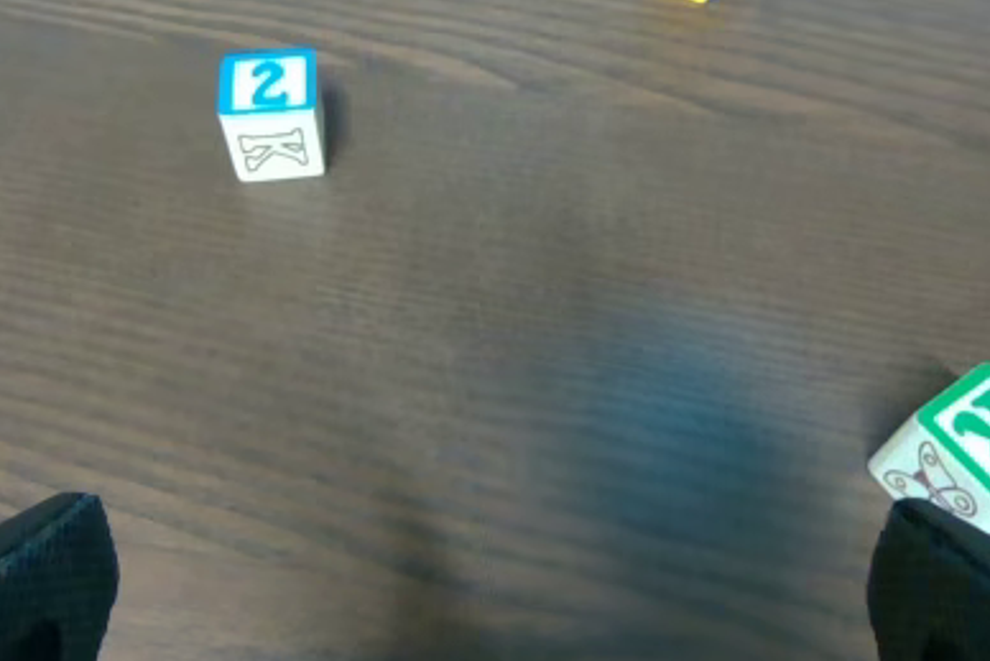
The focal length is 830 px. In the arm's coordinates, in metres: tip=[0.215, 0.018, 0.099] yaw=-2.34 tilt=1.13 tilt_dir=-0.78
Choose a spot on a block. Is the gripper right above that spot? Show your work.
Block: at (981, 453)
Spot straight below the gripper: below the image
Gap right in the image ≈ 0.117 m
Gap up in the image ≈ 0.050 m
Image right, in the arm's axes = (cos(yaw), sin(yaw)) = (cos(-2.34), sin(-2.34)) = (-0.696, -0.718)
Image up, in the arm's axes = (-sin(yaw), cos(yaw)) = (0.718, -0.696)
Move = gap right × image right + gap up × image up = 0.117 × (-0.696, -0.718) + 0.050 × (0.718, -0.696) = (-0.046, -0.119) m
New position = tip + move = (0.215, 0.018) + (-0.046, -0.119) = (0.169, -0.101) m
Distance to move = √((-0.046)² + (-0.119)²) = 0.128 m
Lined up (within 0.02 m)? 0.128 ≥ 0.02, so no
